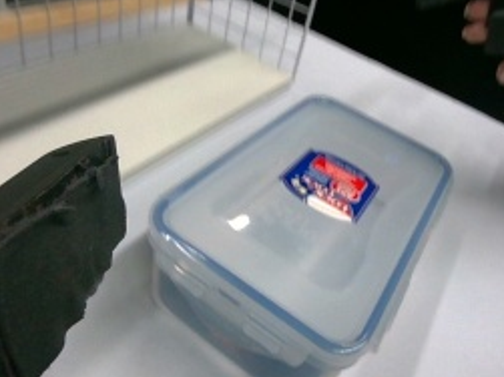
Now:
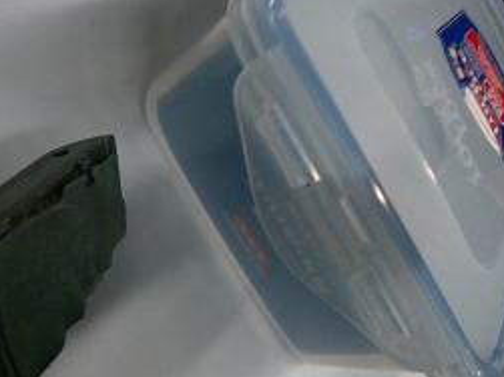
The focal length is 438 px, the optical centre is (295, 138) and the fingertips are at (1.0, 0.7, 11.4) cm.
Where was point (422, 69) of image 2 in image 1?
[264, 205]
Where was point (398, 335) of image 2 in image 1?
[284, 349]
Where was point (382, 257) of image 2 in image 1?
[248, 310]
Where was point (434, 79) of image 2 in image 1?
[276, 206]
